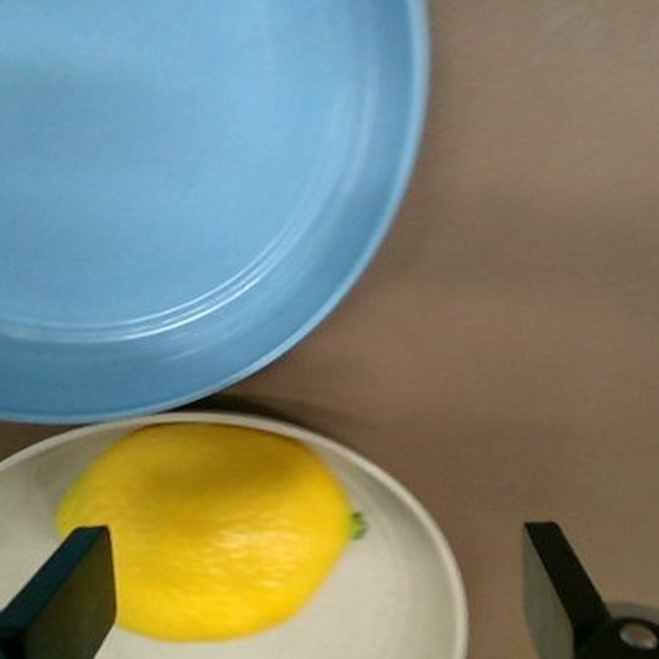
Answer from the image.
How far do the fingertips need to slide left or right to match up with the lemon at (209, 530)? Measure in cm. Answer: Around 3.5 cm to the left.
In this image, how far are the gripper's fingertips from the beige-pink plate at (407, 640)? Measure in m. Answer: 0.117 m.
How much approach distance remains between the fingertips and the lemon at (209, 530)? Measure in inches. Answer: Around 1.5 in forward.
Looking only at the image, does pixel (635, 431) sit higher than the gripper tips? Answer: Yes.
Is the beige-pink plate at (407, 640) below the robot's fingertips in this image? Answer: Yes.
